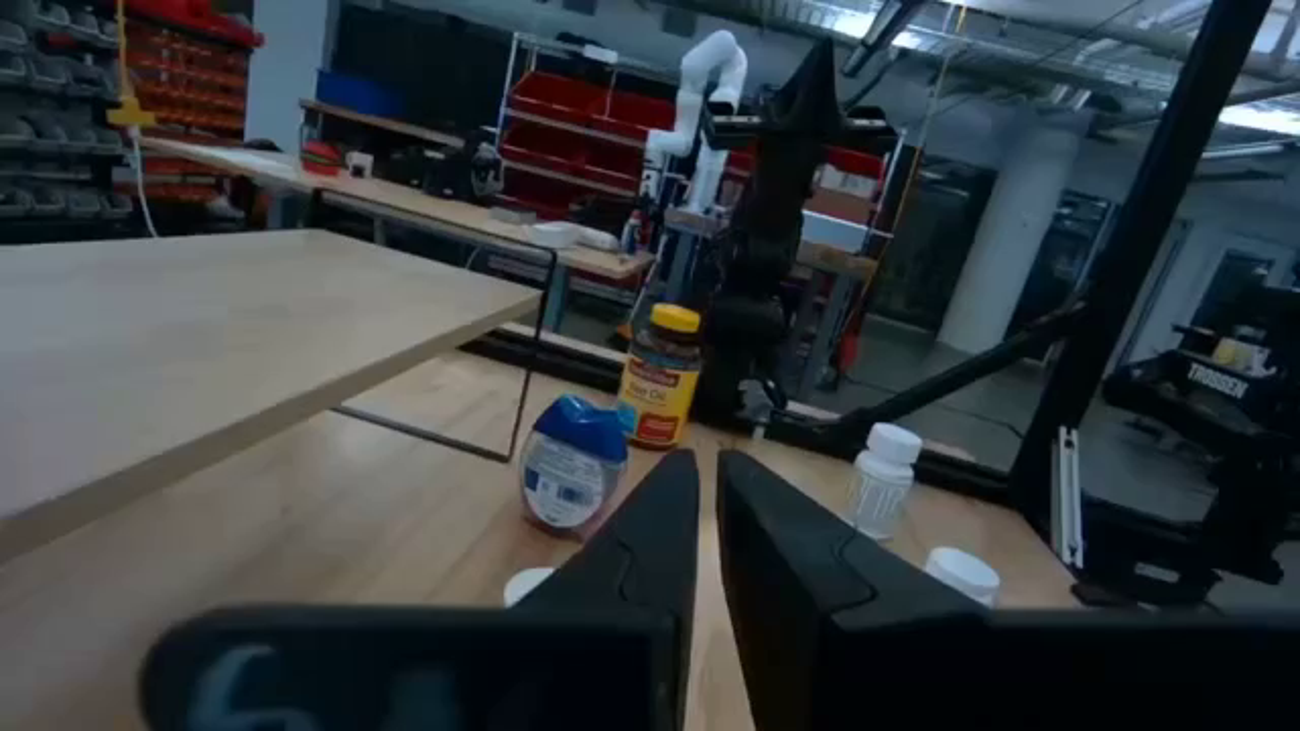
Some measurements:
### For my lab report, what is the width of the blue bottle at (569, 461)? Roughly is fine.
~68 mm.

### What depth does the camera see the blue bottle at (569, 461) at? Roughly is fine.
~437 mm.

